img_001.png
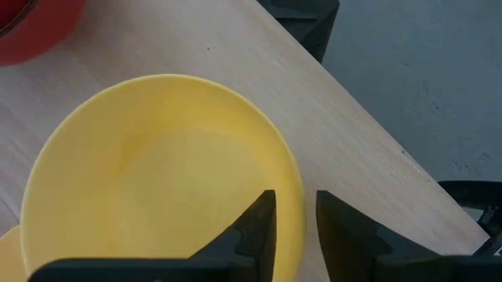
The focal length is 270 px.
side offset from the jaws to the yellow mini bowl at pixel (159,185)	left 2.8 inches
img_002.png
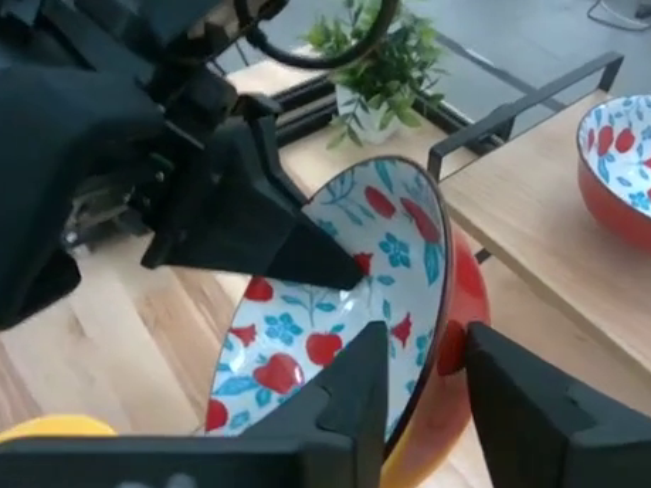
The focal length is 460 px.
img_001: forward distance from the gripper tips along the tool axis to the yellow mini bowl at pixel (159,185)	1.6 inches
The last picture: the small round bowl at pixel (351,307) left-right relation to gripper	left
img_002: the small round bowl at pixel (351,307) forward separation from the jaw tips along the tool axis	3.0 inches
